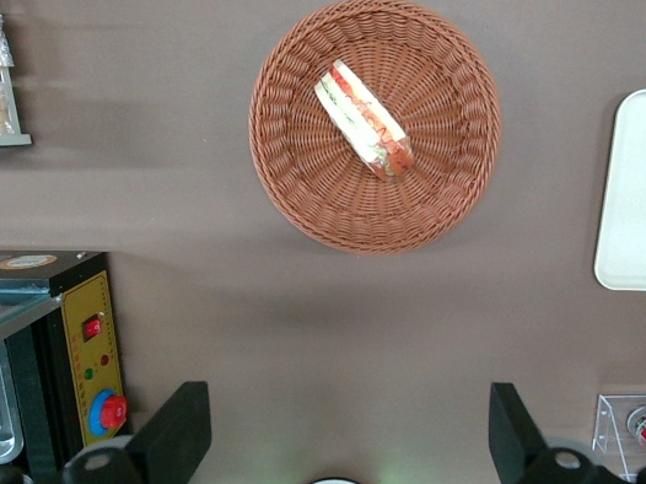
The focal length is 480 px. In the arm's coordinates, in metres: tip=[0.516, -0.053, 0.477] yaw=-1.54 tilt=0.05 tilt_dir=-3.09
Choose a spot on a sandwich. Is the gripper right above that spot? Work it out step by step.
Sandwich: pixel (364, 121)
Where the gripper would land: (377, 202)
Error right in the image ≈ -0.010 m
Error up in the image ≈ 0.100 m
Image right, in the arm's axes = (cos(yaw), sin(yaw)) = (cos(-1.54), sin(-1.54)) = (0.031, -1.000)
Image up, in the arm's axes = (-sin(yaw), cos(yaw)) = (1.000, 0.031)
Move = error right · image right + error up · image up = -0.010 · (0.031, -1.000) + 0.100 · (1.000, 0.031) = (0.100, 0.013) m
Goal = tip + move = (0.516, -0.053) + (0.100, 0.013) = (0.616, -0.040) m
Distance to move = √(0.100² + 0.013²) = 0.101 m
Lined up (within 0.02 m)? 0.101 ≥ 0.02, so no
